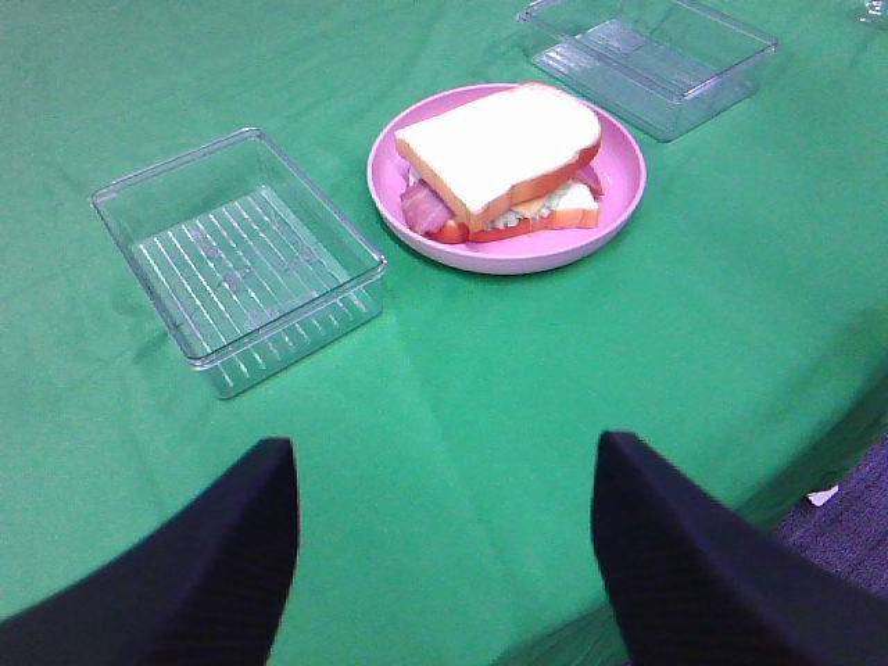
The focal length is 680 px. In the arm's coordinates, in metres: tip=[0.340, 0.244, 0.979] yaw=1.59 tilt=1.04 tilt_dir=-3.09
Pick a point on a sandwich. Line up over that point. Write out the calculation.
Sandwich: pixel (501, 172)
Spot straight below the gripper: below the image
Error right in the image: about 0.036 m
Error up in the image: about 0.319 m
Image right, in the arm's axes = (cos(yaw), sin(yaw)) = (cos(1.59), sin(1.59)) = (-0.019, 1.000)
Image up, in the arm's axes = (-sin(yaw), cos(yaw)) = (-1.000, -0.019)
Move = error right * image right + error up * image up = 0.036 * (-0.019, 1.000) + 0.319 * (-1.000, -0.019) = (-0.320, 0.030) m
Goal = tip + move = (0.340, 0.244) + (-0.320, 0.030) = (0.020, 0.274) m
Length of the move = sqrt((-0.320)^2 + 0.030^2) = 0.321 m
Lined up before moving (within 0.02 m)? 0.321 >= 0.02, so no
